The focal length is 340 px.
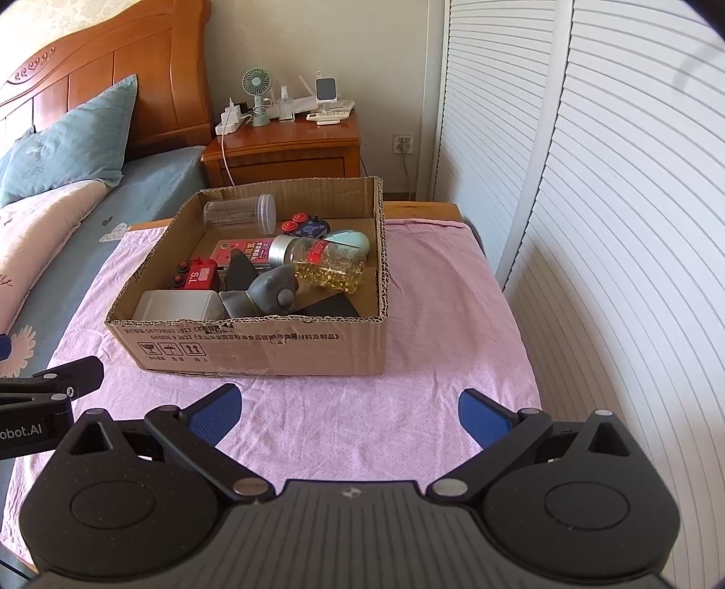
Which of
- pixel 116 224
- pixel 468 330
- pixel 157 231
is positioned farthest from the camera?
pixel 116 224

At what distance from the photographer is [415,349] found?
313mm

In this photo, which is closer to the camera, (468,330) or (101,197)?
(468,330)

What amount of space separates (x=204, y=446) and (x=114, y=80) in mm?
1371

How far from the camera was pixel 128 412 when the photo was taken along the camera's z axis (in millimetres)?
270

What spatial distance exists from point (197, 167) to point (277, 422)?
899 mm

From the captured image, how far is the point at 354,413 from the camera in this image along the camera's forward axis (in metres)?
0.27

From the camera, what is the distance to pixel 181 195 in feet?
2.62

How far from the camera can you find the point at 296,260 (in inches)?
12.64

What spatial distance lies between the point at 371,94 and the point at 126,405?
4.148ft

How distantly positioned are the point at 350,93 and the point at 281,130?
0.37m

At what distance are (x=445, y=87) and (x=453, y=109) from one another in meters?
0.13

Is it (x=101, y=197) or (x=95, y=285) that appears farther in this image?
(x=101, y=197)

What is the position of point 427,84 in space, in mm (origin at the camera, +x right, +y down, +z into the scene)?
(281, -856, 1044)

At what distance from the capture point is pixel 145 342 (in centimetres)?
26.0

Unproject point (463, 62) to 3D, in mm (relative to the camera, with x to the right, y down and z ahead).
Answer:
(344, -771, 796)

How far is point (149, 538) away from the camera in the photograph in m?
0.04

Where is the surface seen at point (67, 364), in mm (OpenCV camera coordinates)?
(-137, 26, 118)

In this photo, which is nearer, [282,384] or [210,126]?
[282,384]

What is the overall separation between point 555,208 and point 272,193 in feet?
1.48

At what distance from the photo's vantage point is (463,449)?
0.24m

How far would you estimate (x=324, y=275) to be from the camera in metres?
0.32

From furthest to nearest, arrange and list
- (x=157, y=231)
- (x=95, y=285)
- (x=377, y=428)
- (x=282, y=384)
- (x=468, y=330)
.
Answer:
(x=157, y=231) > (x=95, y=285) > (x=468, y=330) > (x=282, y=384) > (x=377, y=428)
